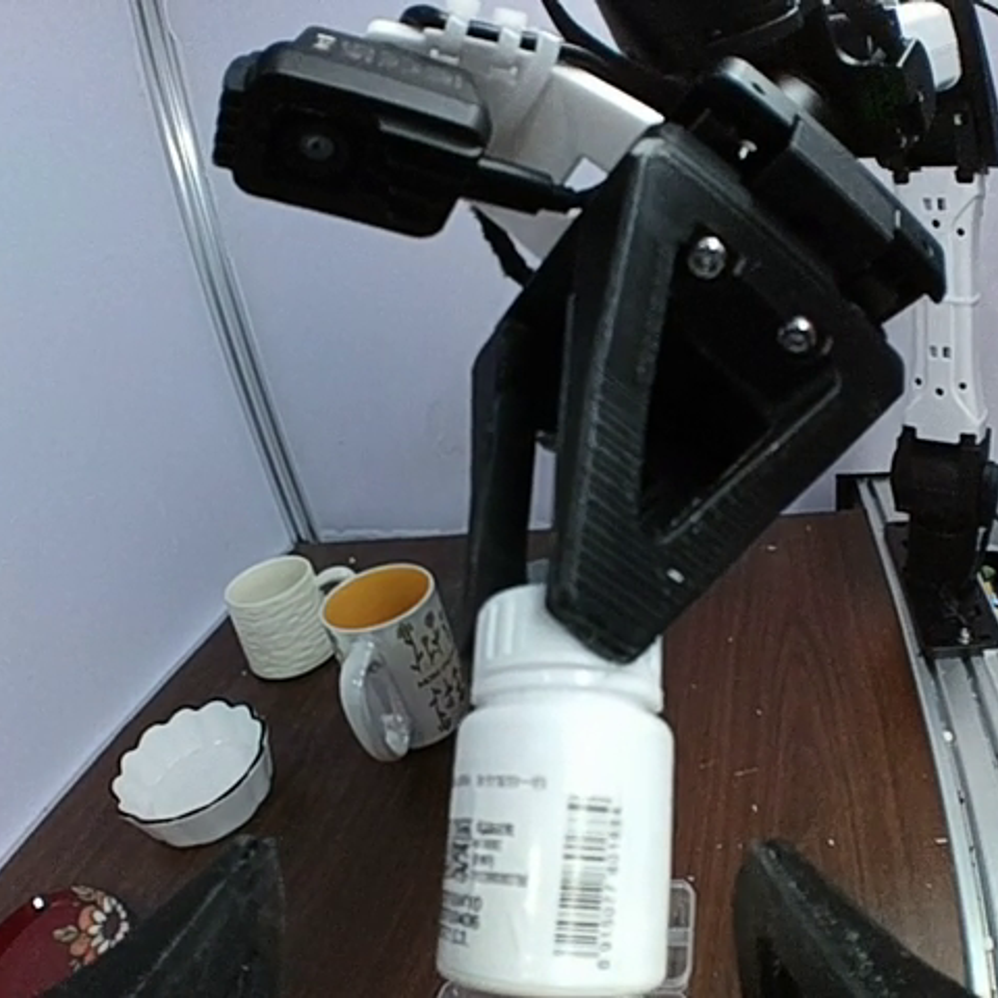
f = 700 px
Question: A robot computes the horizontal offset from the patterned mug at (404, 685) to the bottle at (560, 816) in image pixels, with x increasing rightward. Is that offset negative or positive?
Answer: Positive.

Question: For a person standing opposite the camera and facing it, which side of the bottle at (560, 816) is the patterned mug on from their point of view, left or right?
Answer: Right.

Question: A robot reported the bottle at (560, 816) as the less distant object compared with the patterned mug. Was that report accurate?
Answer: Yes.

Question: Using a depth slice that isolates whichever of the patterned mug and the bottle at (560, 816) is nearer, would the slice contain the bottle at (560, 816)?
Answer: Yes.

